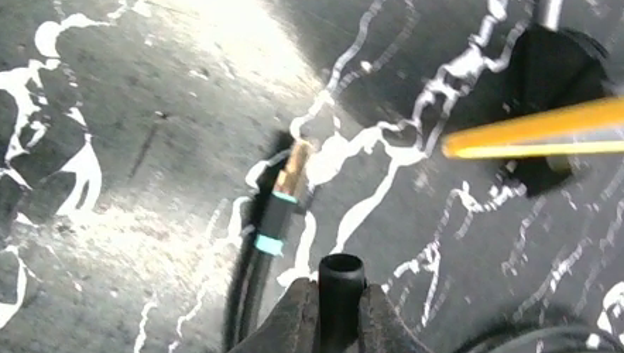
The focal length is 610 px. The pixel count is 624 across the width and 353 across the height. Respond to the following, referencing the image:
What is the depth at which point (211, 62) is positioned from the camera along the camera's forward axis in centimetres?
20.7

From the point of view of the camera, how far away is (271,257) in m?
0.227

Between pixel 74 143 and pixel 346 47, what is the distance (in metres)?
0.100

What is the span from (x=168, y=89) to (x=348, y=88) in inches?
2.61

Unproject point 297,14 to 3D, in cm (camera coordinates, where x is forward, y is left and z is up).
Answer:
(21.6, 0.5, 5.6)

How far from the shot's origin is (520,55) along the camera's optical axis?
263mm

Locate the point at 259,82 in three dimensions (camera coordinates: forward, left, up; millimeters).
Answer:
(216, 18, 32)

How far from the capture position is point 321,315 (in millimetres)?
134

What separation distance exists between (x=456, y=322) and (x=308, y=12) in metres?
0.164

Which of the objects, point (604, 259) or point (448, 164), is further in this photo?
point (604, 259)

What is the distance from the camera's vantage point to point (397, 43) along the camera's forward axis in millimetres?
236

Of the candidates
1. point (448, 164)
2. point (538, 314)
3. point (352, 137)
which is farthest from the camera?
point (538, 314)

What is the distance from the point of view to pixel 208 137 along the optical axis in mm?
214

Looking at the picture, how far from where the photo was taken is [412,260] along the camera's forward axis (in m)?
0.268

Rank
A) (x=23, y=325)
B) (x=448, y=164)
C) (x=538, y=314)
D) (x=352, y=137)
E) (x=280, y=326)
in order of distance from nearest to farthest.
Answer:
(x=280, y=326) < (x=23, y=325) < (x=352, y=137) < (x=448, y=164) < (x=538, y=314)

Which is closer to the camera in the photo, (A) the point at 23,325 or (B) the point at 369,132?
(A) the point at 23,325

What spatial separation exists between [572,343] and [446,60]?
0.192 metres

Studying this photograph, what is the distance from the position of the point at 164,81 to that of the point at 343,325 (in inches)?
4.26

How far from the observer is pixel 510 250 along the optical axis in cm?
29.3

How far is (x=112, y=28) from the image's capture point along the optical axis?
0.192 metres

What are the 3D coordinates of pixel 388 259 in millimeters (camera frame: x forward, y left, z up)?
(262, -34, -36)

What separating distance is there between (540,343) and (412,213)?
0.127 m

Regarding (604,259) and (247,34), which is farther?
(604,259)
